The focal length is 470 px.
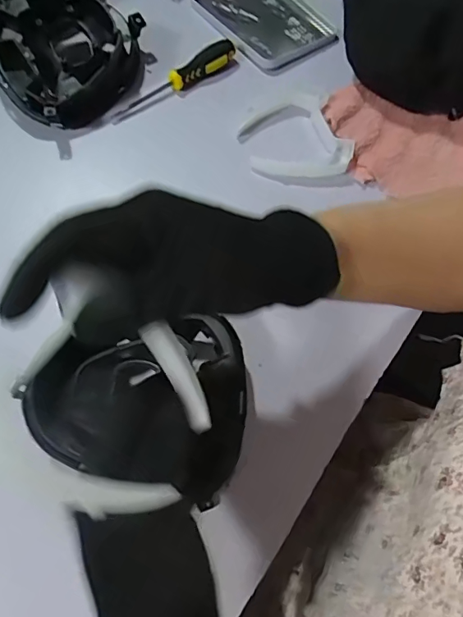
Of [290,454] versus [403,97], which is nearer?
[290,454]

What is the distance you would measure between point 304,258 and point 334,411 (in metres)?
0.151

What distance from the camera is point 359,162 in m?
0.460

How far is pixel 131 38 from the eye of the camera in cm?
48.6

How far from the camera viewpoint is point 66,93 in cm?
44.9

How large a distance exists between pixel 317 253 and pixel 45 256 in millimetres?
138

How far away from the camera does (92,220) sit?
0.723ft

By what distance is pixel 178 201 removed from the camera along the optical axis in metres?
0.241

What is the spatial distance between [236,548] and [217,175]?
0.395 meters

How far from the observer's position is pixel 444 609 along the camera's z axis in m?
0.198

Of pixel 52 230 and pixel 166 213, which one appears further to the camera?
pixel 166 213

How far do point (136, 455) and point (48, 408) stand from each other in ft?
0.219

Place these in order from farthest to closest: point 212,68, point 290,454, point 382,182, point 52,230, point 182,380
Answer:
point 212,68 > point 382,182 > point 290,454 > point 182,380 > point 52,230

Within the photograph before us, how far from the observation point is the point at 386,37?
0.473m

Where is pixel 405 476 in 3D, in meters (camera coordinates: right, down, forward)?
(0.115, 0.111, 0.312)

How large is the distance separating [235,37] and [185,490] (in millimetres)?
475

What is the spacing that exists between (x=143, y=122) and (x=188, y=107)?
0.053 m

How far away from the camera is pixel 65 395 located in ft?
1.043

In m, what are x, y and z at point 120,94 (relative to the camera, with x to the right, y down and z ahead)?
(-0.118, -0.226, 0.500)

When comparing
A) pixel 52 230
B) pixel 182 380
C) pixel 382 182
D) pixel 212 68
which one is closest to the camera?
pixel 52 230

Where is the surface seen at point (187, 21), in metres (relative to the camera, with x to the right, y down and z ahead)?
(-0.052, -0.337, 0.555)

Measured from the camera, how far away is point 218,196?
56.3 cm

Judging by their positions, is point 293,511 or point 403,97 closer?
point 293,511
